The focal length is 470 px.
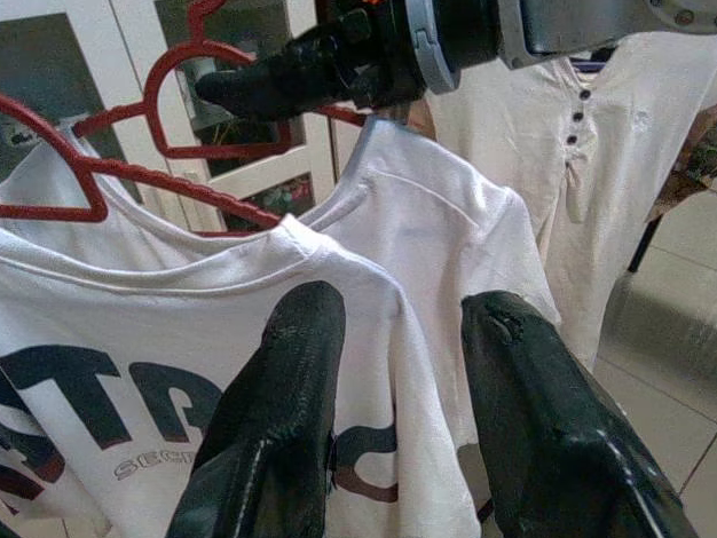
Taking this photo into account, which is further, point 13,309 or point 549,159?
point 549,159

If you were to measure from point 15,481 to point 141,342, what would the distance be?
0.199m

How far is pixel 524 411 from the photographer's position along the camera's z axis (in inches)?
2.64

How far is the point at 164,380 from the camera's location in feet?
0.973

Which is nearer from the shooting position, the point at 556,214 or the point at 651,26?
the point at 651,26

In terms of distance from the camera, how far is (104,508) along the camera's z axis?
0.375 metres

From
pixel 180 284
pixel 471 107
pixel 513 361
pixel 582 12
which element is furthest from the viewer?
pixel 471 107

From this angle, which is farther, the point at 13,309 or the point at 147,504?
the point at 147,504

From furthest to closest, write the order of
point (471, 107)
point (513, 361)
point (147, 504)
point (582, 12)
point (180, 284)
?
point (471, 107) > point (147, 504) > point (180, 284) > point (582, 12) > point (513, 361)

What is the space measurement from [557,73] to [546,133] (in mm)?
65

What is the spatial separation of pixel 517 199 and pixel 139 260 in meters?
0.228

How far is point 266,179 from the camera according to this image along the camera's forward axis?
1016 millimetres

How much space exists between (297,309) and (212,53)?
20.1 cm

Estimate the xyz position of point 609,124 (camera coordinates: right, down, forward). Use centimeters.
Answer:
(28.1, -16.2, 51.4)

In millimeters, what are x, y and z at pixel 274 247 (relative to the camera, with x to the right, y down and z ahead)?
(-39, -10, 218)

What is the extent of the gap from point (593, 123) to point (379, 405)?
420 millimetres

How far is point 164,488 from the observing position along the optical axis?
37.6 cm

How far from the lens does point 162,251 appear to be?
0.905ft

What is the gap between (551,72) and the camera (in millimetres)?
487

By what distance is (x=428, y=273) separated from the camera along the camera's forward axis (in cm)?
28.8

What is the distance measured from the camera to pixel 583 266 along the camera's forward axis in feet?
2.044

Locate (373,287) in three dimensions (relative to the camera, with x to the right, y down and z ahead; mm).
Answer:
(8, 9, 233)

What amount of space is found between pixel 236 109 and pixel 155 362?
159 mm
